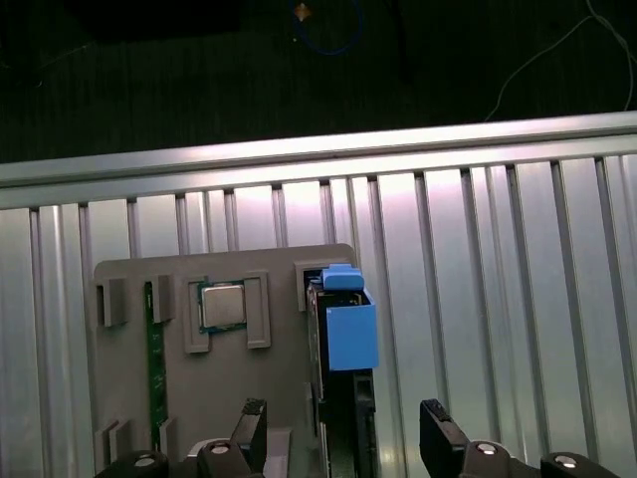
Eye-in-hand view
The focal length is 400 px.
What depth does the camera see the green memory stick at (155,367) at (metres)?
0.288
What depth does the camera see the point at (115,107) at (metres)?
1.118
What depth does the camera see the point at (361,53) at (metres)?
1.163
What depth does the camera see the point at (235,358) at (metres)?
0.306
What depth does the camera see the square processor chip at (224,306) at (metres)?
0.300
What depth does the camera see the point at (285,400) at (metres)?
0.306
